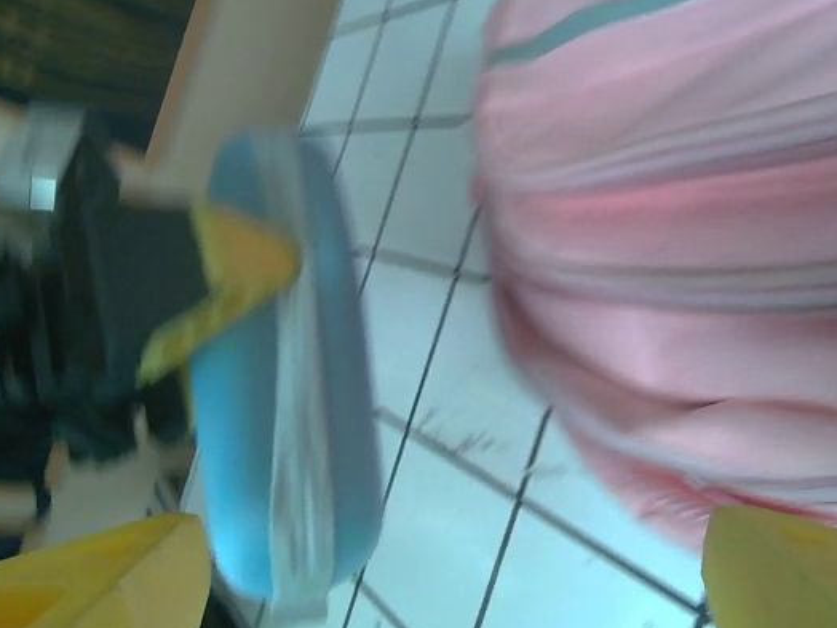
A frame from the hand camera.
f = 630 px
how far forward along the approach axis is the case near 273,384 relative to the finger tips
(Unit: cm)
about 9.5 cm
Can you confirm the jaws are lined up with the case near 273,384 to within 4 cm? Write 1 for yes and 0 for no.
0
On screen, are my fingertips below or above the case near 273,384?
below
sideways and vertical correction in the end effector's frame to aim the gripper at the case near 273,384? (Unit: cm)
5.3 cm left and 3.4 cm down
